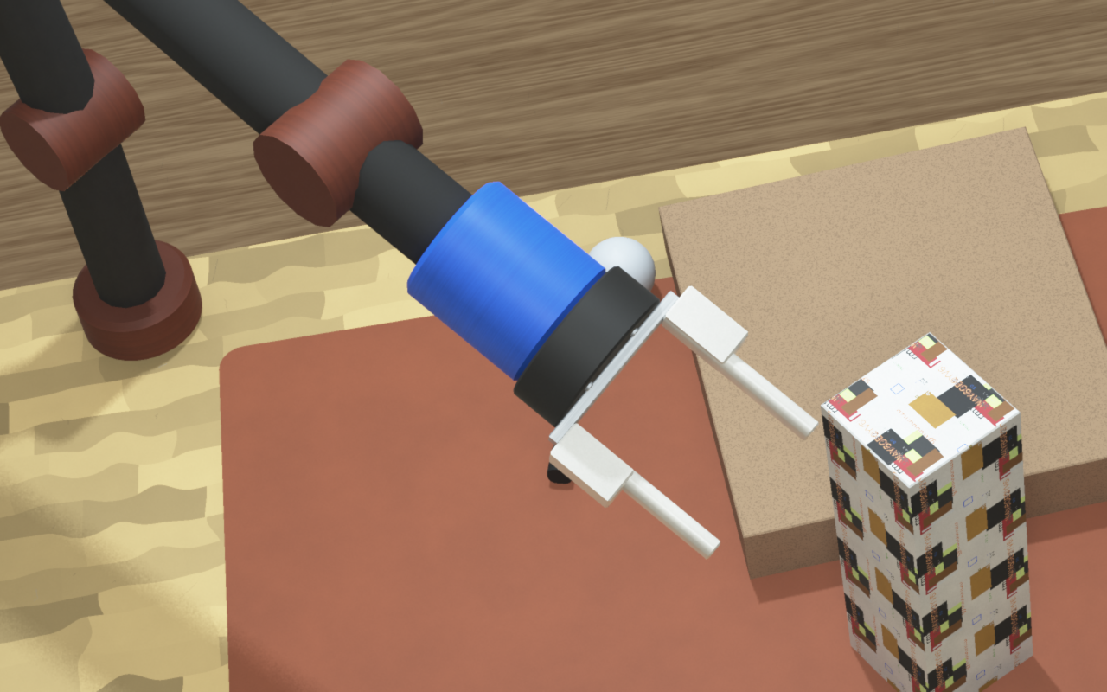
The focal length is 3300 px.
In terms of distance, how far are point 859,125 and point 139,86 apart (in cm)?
66.7

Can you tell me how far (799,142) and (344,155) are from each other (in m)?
1.34

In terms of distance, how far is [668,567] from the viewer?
1839mm

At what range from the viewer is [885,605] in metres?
1.71

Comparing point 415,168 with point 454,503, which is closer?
point 415,168

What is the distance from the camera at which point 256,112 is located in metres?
1.60

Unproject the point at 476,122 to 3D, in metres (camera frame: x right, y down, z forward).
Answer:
(-0.068, -0.199, 2.945)

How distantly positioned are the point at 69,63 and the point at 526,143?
1108mm

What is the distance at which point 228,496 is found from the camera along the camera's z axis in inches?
75.42

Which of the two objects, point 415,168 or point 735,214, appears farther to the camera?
point 735,214

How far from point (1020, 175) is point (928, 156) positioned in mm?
57

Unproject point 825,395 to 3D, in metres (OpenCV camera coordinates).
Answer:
(0.152, 0.028, 1.850)

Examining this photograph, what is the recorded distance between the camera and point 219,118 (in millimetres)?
2993

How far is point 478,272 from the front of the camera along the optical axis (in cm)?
155.9

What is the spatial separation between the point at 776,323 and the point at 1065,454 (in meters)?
0.19

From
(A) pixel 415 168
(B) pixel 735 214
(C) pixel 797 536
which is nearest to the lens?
(A) pixel 415 168

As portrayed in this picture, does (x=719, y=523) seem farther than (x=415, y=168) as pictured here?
Yes

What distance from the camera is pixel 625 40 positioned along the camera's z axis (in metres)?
2.98

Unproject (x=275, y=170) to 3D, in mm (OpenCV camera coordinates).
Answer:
(-134, -85, 1597)

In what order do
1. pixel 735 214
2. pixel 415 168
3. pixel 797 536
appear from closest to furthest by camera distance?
pixel 415 168 < pixel 797 536 < pixel 735 214

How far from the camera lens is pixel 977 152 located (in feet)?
6.40

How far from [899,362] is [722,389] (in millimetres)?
238

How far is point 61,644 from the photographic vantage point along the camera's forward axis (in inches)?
73.43
